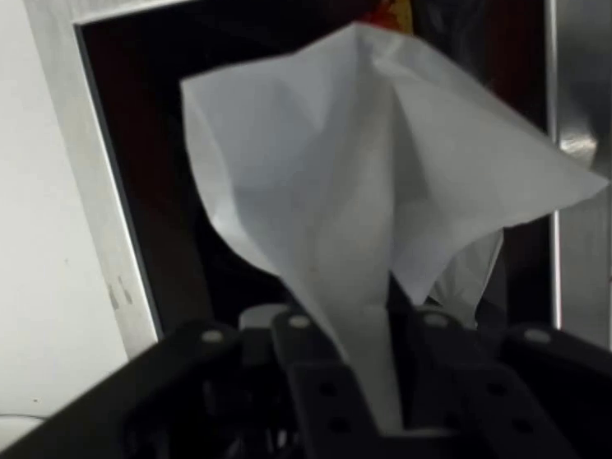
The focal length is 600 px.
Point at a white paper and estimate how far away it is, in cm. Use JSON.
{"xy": [366, 163], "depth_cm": 15.2}
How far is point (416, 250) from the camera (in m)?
0.159
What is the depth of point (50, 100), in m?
0.227
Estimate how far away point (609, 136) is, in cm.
19.4
